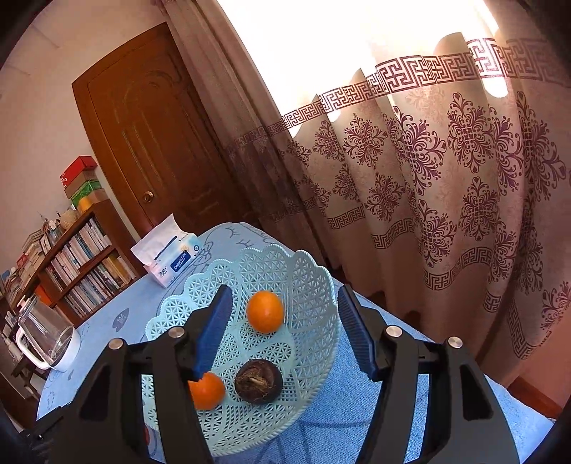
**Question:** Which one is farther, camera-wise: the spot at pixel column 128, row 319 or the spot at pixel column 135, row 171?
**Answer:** the spot at pixel column 135, row 171

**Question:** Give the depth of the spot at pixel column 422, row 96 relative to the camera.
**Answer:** 0.217 meters

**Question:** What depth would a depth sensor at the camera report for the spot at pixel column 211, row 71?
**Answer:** 0.779 meters

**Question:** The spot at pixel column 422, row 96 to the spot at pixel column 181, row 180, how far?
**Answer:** 1.340 meters

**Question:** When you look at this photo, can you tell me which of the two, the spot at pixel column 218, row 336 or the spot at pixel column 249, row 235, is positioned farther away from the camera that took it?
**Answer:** the spot at pixel column 249, row 235

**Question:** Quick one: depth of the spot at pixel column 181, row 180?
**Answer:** 1.249 meters

